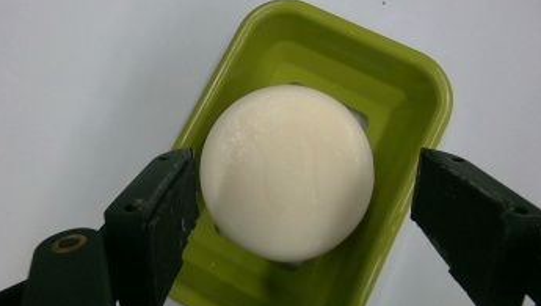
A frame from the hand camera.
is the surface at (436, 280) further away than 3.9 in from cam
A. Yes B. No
A. Yes
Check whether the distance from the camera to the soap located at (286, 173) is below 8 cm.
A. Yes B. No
B. No
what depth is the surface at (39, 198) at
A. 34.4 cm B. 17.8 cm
B. 17.8 cm
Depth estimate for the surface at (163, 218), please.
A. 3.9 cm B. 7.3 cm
B. 7.3 cm
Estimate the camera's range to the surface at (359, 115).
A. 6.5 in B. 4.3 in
A. 6.5 in
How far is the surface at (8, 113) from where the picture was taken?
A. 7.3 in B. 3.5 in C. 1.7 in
A. 7.3 in
